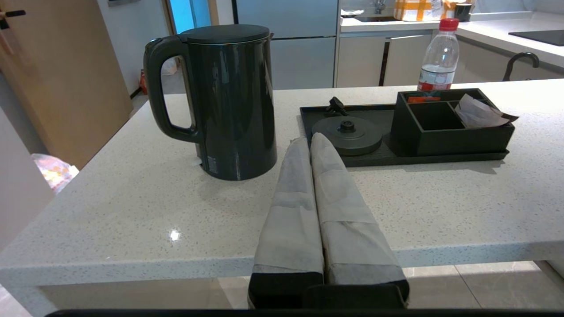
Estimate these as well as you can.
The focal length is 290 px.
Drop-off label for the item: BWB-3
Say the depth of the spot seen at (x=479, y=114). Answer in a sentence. It's 50.0cm away.
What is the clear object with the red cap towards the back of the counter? It is a plastic bottle.
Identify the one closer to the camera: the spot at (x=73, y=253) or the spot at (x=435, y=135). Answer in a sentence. It looks like the spot at (x=73, y=253) is nearer.
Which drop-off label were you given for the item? BWB-3
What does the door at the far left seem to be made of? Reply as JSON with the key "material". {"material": "wood"}
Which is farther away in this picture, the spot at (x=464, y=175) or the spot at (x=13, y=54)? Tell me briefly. Farther: the spot at (x=13, y=54)
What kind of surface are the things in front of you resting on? A pale, speckled countertop
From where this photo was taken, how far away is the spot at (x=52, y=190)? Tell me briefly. Roughly 162.1cm from the viewpoint.
